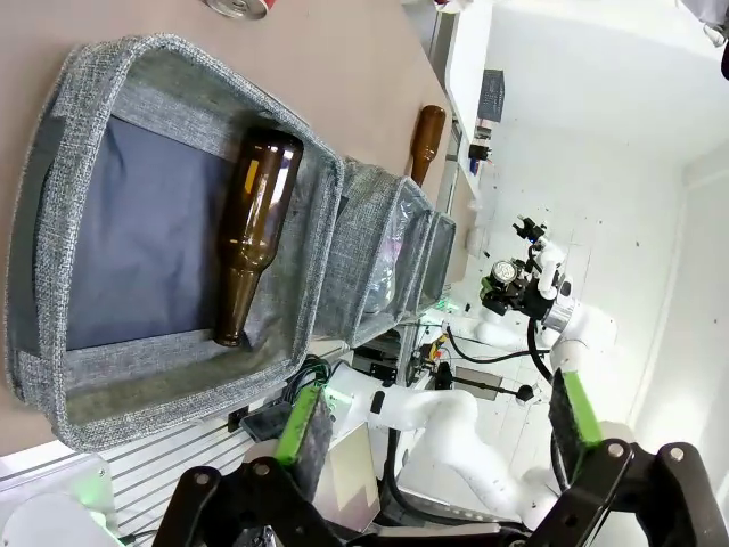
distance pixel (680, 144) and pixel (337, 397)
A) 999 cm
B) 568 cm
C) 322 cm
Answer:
C)
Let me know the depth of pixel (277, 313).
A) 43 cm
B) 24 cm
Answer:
A)
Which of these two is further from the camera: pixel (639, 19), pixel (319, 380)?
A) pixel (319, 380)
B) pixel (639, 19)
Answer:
B)
